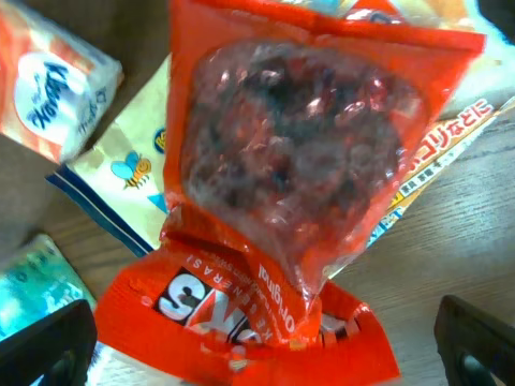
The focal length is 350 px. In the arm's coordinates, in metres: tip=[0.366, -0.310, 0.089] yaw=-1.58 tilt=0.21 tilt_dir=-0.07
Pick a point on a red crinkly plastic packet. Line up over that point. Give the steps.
Red crinkly plastic packet: at (235, 315)
Where the gripper would land: (264, 214)
Offset right in the picture ≈ -0.010 m
Offset up in the picture ≈ -0.018 m
Picture right, in the arm's axes = (cos(yaw), sin(yaw)) = (cos(-1.58), sin(-1.58)) = (-0.009, -1.000)
Picture up, in the arm's axes = (-sin(yaw), cos(yaw)) = (1.000, -0.009)
Move = offset right × picture right + offset up × picture up = -0.010 × (-0.009, -1.000) + (-0.018) × (1.000, -0.009) = (-0.018, 0.010) m
New position = tip + move = (0.366, -0.310) + (-0.018, 0.010) = (0.348, -0.300) m
Distance to move = √((-0.018)² + 0.010²) = 0.021 m
Lined up already (within 0.02 m)? 0.021 ≥ 0.02, so no
